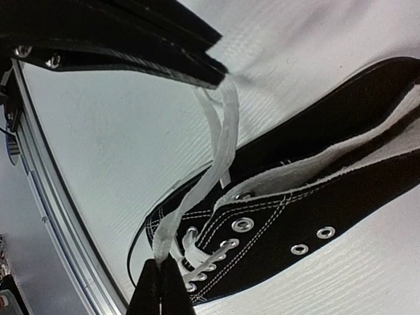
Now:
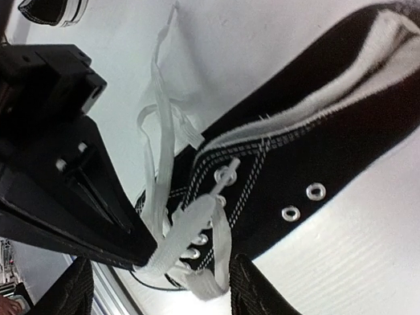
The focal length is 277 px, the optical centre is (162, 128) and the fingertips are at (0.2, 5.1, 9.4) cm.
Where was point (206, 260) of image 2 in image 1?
[212, 284]
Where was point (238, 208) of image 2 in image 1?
[249, 245]
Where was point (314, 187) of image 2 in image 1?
[324, 229]
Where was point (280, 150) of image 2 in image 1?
[299, 201]
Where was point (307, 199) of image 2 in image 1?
[316, 238]
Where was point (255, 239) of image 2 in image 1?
[263, 269]
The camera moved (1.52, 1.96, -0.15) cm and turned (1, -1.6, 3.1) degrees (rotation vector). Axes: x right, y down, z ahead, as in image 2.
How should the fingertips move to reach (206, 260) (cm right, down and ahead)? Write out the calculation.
In image 1: (212, 284)
Lens distortion: too large to triangulate
Estimated depth ≈ 15.6 cm
Right of the camera ≈ 2.7 cm
Down from the camera ≈ 8.1 cm
Offset = (right, down, depth) - fingertips = (2.7, 8.1, 15.6) - (0.2, 5.1, 9.4) = (2.5, 3.0, 6.2) cm
Is that point where the fingertips would close? no
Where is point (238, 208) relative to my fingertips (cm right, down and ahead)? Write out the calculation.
In image 1: (249, 245)
Lens distortion: too large to triangulate
Estimated depth ≈ 13.2 cm
Right of the camera ≈ 3.8 cm
Down from the camera ≈ 4.0 cm
Offset = (right, down, depth) - fingertips = (3.8, 4.0, 13.2) - (0.2, 5.1, 9.4) = (3.6, -1.1, 3.8) cm
Is that point where the fingertips would close? no
